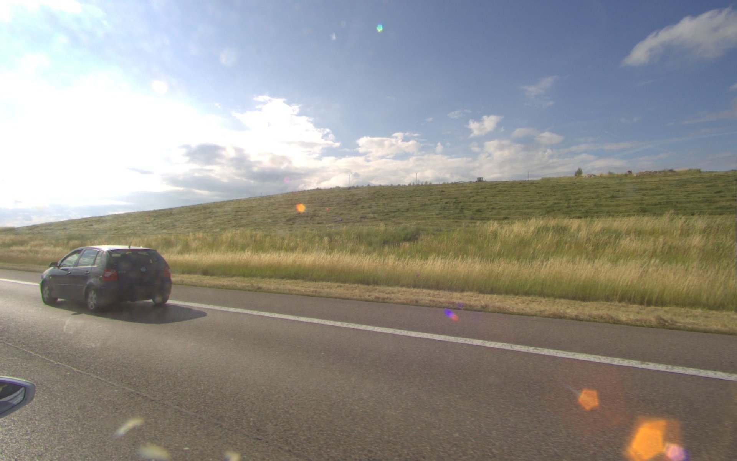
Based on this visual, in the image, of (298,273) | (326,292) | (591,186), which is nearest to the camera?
(326,292)

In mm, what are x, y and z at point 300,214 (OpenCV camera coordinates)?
(-10376, -3424, 57367)

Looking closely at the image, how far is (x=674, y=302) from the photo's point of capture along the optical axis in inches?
368

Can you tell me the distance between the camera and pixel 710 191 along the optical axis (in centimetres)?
3894

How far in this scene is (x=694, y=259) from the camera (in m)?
15.8

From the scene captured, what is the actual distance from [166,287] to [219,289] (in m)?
4.20

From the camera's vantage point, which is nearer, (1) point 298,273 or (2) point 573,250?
(1) point 298,273

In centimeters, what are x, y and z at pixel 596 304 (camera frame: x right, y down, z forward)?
(583, 165, 967)

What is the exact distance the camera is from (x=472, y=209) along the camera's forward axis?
43.2 meters

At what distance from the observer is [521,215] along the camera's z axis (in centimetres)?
3766

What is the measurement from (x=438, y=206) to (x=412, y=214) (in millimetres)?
5568

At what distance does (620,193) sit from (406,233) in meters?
30.0

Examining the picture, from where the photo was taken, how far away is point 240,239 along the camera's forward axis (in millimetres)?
36714

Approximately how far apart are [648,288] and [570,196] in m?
41.4

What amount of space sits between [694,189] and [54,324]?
54140mm

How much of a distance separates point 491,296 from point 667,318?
433cm

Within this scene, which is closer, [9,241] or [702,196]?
[702,196]

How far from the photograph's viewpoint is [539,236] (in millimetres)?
24390

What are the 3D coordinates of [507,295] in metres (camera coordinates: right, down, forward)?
(4.14, 1.65, 11.28)

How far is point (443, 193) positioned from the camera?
63865mm

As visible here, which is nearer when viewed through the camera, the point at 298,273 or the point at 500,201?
the point at 298,273

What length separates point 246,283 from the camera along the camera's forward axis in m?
14.0

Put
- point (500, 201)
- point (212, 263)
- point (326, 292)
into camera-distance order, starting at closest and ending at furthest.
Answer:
point (326, 292) < point (212, 263) < point (500, 201)
